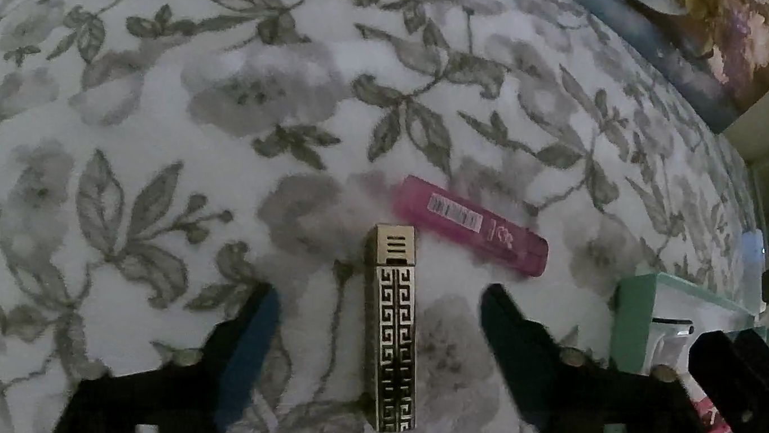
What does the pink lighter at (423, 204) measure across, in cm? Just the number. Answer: 1.9
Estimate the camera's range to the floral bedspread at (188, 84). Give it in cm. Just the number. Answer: 14.2
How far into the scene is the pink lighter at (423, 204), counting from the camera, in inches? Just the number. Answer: 5.8
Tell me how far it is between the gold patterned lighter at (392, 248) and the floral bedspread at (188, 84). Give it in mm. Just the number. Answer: 121
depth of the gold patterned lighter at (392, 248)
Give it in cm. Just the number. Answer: 12.8
